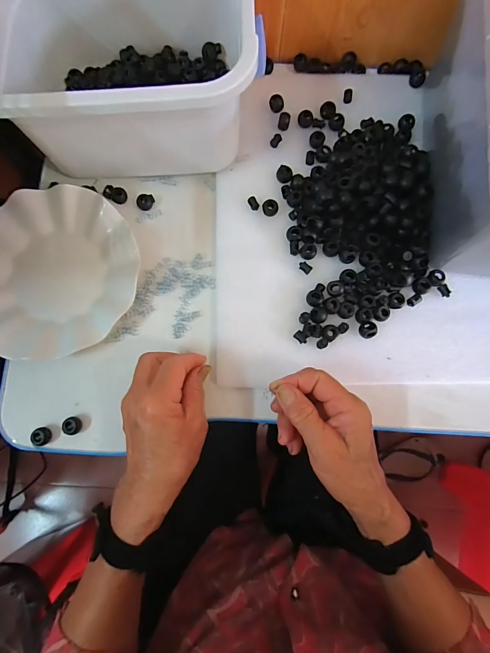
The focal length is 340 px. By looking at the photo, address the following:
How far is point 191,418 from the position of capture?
28.2 centimetres

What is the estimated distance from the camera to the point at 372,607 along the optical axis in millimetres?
330

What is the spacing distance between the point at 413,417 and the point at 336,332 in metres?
0.119

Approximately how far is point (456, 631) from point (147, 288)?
1.384 ft

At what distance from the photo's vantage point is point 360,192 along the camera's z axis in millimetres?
351

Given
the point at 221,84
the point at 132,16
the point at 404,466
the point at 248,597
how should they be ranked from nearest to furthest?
the point at 221,84, the point at 248,597, the point at 132,16, the point at 404,466

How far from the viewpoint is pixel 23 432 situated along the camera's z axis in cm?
33.0

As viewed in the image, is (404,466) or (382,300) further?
(404,466)

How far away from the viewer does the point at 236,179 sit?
1.269 feet

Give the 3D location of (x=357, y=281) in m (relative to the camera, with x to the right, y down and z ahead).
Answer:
(0.118, -0.046, 0.356)

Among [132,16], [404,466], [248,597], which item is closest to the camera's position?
[248,597]

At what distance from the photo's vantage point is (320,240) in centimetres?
37.2

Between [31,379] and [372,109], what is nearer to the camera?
[31,379]

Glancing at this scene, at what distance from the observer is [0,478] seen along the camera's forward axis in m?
0.874

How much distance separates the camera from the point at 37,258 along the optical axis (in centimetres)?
37.5

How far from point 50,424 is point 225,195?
307 mm

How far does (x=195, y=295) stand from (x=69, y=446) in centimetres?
20.2

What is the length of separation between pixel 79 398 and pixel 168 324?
0.388 ft

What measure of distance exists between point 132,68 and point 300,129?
0.203 m

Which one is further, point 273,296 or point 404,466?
point 404,466

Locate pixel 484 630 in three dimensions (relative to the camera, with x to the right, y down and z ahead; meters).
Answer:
(0.206, 0.262, 0.283)

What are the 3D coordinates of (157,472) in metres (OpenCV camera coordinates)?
(-0.070, 0.116, 0.261)

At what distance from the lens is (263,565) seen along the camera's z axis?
357 millimetres
